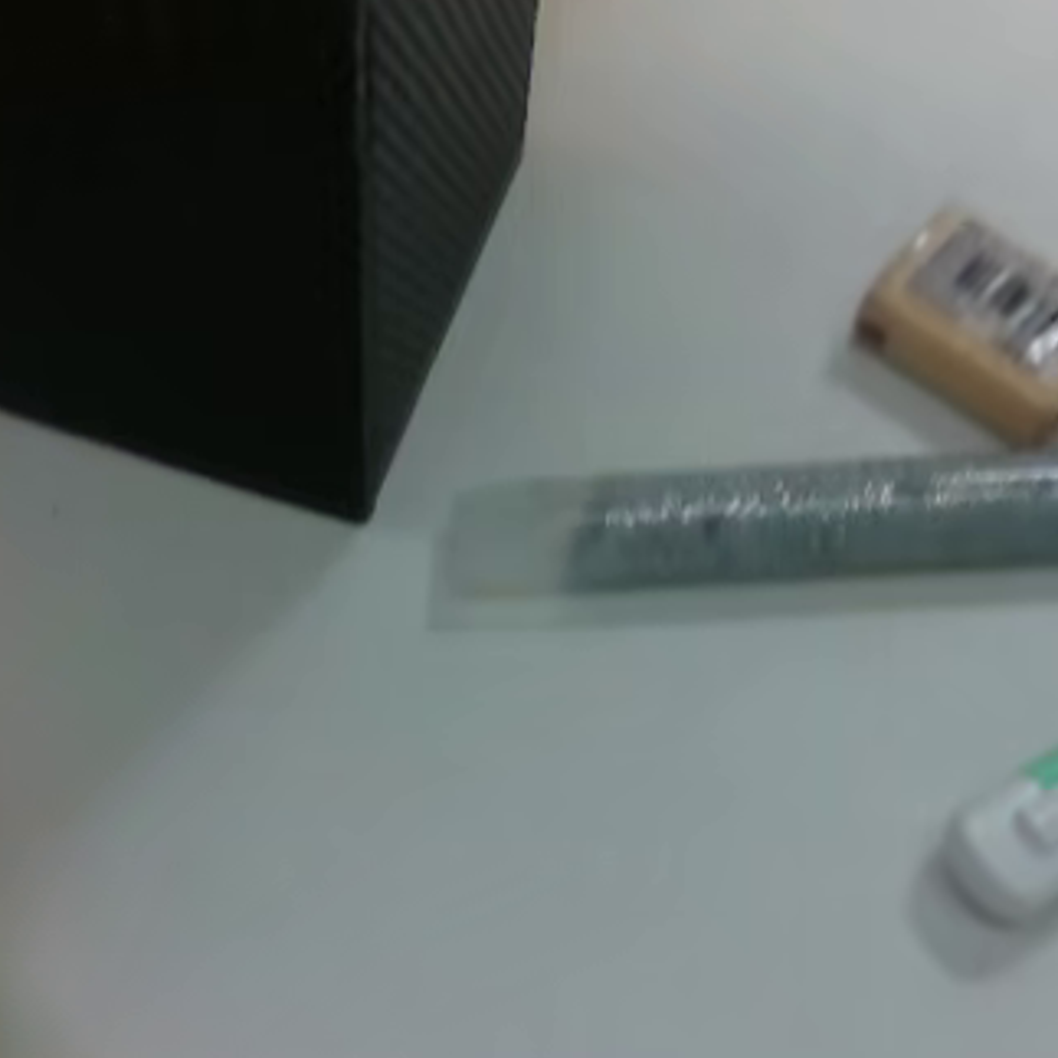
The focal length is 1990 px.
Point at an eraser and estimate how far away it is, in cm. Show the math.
Pixel: (964, 312)
Edges: (947, 396), (1038, 256)
Size in pixels = √((1038 − 947)² + (396 − 256)²) = 167 px
Real size ≈ 2.3 cm
Depth = focal length × real size / size in pixels = 1990 × 2.3 / 167 = 27.4 cm
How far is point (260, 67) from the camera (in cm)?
19.8
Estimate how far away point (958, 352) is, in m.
0.28
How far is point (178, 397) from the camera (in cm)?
26.6
